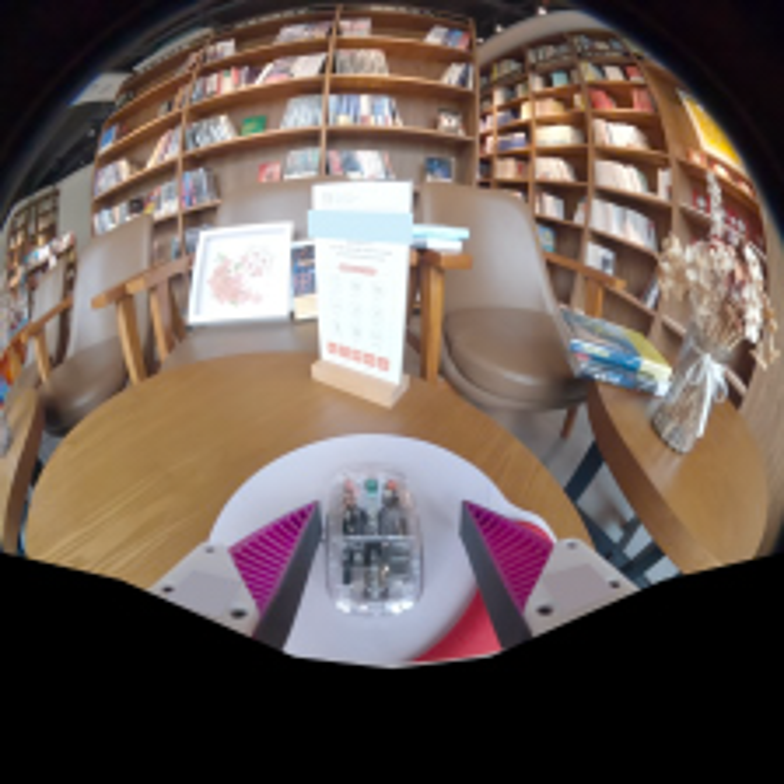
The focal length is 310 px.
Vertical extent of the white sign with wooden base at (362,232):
210mm
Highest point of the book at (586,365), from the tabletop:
26mm
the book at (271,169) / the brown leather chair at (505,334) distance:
1752mm
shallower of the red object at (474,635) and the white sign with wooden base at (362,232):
the red object
